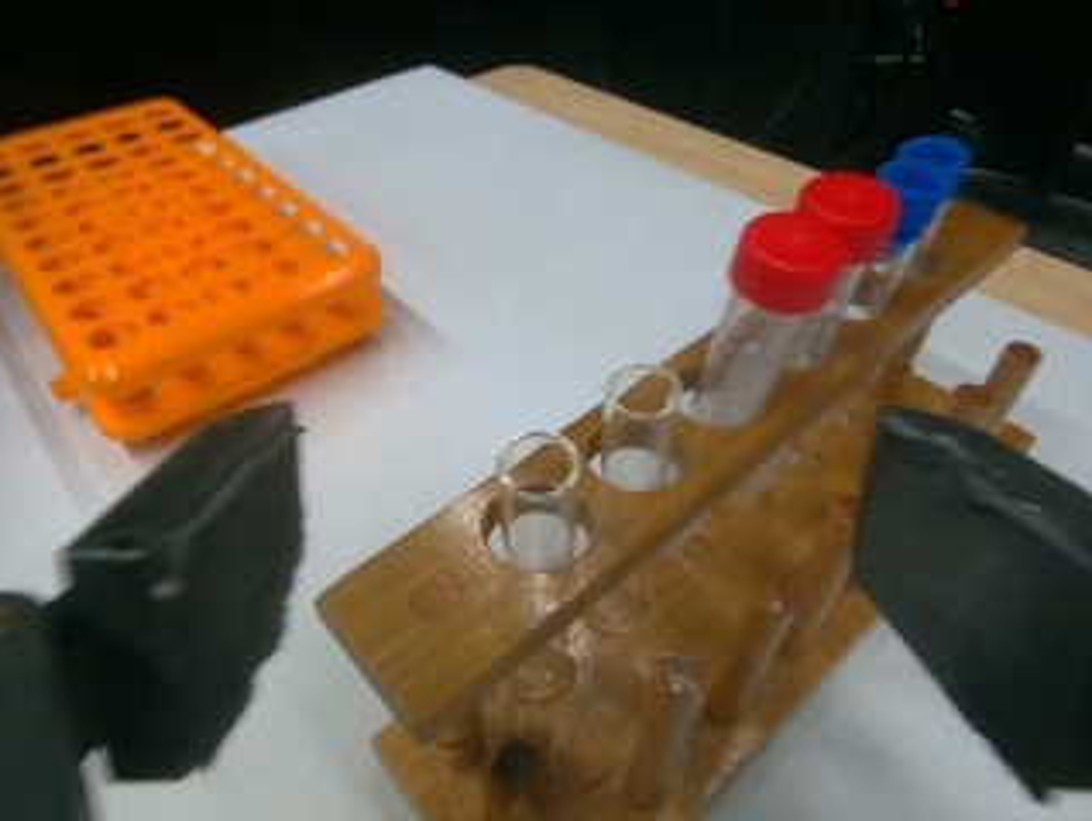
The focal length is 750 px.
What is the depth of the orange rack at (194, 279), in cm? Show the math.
Physical size ≈ 12.6 cm
Edges: (31, 312), (284, 179)
Size in pixels = √((284 − 31)² + (312 − 179)²) = 286 px
Distance from the camera = focal length × physical size / size in pixels = 750 × 12.6 / 286 = 33.0 cm
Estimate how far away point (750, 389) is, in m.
0.168
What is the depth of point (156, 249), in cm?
31.6
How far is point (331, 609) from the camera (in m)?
0.143
